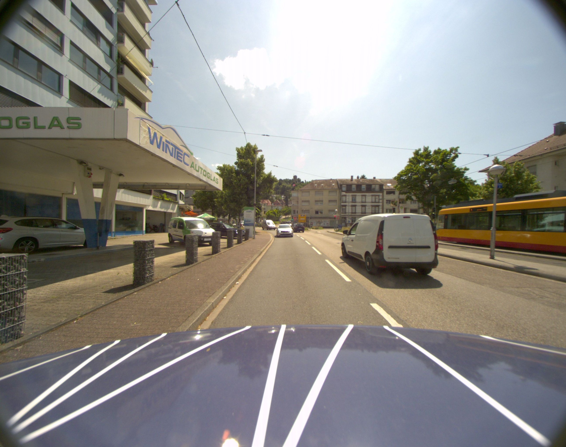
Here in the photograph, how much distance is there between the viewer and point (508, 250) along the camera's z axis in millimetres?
13037

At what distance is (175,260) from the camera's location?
8133 millimetres

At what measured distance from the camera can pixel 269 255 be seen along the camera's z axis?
10.3m

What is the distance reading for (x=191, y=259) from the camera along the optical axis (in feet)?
22.2

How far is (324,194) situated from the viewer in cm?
6252

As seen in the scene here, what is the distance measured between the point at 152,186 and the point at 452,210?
22399 mm

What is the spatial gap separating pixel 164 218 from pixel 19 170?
17180 mm

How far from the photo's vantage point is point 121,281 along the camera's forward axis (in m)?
5.24

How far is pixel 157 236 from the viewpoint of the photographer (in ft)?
67.1

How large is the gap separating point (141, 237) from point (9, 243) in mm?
11620

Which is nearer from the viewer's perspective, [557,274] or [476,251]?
[557,274]

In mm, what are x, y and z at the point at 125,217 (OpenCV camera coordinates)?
(-20001, -1049, 25121)

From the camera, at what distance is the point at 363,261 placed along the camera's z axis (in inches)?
245

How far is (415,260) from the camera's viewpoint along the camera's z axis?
460 centimetres

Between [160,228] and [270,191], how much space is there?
55.2 ft

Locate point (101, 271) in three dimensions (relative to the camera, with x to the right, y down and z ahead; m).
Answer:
(-5.61, 1.42, 6.11)

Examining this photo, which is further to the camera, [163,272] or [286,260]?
[286,260]

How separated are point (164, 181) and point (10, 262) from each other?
6536 mm

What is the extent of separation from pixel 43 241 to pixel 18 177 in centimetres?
467

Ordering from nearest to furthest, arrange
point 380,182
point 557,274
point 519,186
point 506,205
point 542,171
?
point 557,274, point 506,205, point 519,186, point 542,171, point 380,182

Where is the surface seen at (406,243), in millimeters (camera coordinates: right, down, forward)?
(2912, 417, 4746)

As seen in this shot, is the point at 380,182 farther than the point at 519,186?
Yes

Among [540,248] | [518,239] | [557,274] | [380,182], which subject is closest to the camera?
[557,274]
